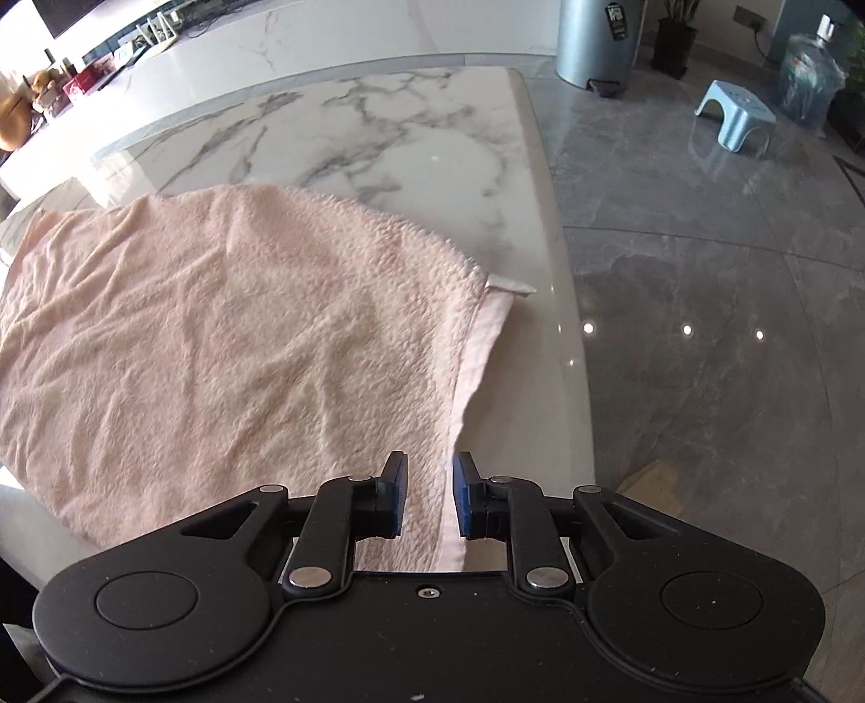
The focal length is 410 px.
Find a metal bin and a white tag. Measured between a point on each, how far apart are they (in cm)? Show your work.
Metal bin: pixel (594, 38), depth ~ 78.1 cm
White tag: pixel (508, 284), depth ~ 23.8 cm
Gap across the image ~ 94.7 cm
Depth gap = 78.1 - 23.8 = 54.3 cm
Straight-line distance = sqrt(gap across the image**2 + depth gap**2) = sqrt(94.7**2 + 54.3**2) = 109.2 cm
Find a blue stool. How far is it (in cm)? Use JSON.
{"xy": [735, 113], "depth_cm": 73.0}
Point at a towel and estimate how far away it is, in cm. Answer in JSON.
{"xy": [215, 324], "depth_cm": 25.7}
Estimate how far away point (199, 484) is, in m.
0.212
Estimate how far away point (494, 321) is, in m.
0.224
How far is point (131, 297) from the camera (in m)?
0.275
